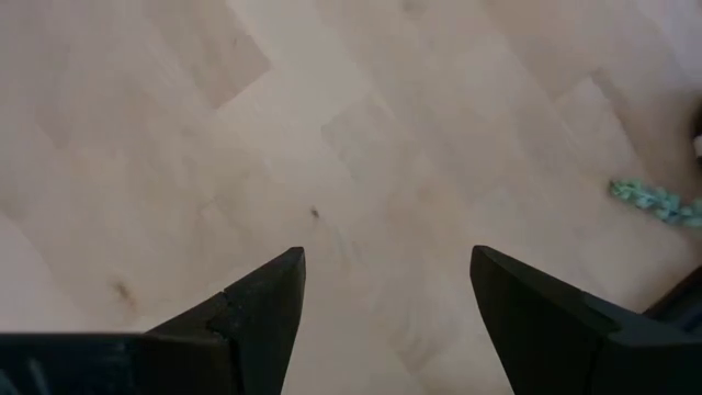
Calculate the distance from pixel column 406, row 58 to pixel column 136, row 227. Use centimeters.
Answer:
around 20.7 centimeters
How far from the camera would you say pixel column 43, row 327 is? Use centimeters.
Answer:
around 22.0 centimeters
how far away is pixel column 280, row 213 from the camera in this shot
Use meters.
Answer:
around 0.232 meters
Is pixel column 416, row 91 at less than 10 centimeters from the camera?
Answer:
no
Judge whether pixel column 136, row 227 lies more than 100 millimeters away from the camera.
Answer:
yes
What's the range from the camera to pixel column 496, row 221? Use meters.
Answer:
around 0.241 meters
